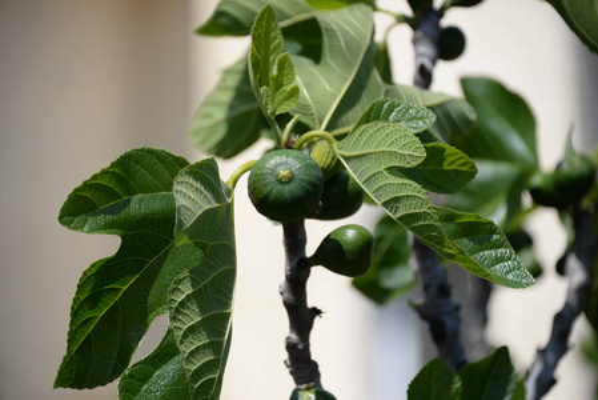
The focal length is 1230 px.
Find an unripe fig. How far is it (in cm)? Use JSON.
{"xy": [285, 186], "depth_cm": 61.2}
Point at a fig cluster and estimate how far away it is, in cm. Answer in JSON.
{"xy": [314, 200], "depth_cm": 62.8}
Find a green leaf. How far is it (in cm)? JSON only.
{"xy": [127, 271], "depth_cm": 65.3}
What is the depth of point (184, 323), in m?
0.594
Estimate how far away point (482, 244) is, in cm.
64.1
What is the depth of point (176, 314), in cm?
59.3
